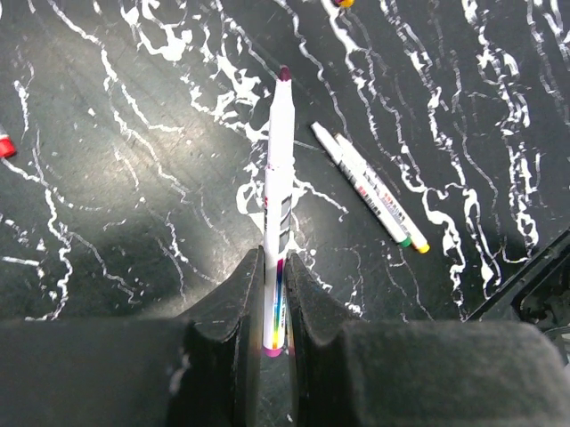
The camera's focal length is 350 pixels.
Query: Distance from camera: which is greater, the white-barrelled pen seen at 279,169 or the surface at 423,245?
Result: surface at 423,245
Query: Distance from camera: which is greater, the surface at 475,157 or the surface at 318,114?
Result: surface at 475,157
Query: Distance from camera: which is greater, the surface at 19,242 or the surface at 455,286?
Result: surface at 455,286
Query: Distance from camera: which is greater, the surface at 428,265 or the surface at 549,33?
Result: surface at 549,33
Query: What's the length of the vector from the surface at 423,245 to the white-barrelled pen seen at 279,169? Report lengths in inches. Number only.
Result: 8.7
